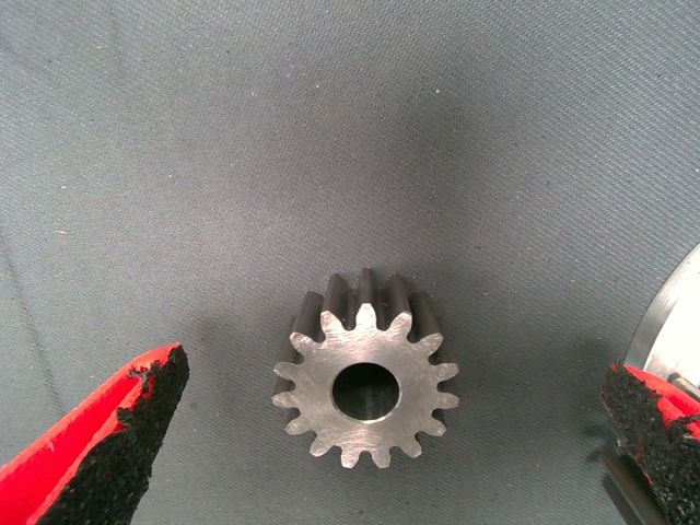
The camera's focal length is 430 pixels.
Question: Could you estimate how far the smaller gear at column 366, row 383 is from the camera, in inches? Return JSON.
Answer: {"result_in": 4.1}

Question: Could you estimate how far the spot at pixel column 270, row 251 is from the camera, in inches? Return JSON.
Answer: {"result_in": 4.4}

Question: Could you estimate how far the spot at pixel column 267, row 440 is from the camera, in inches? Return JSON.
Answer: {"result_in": 5.1}

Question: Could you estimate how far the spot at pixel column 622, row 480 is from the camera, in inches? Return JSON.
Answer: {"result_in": 4.4}

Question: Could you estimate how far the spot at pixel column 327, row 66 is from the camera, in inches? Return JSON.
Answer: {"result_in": 3.9}

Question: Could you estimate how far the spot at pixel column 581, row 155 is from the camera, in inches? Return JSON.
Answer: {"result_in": 4.1}

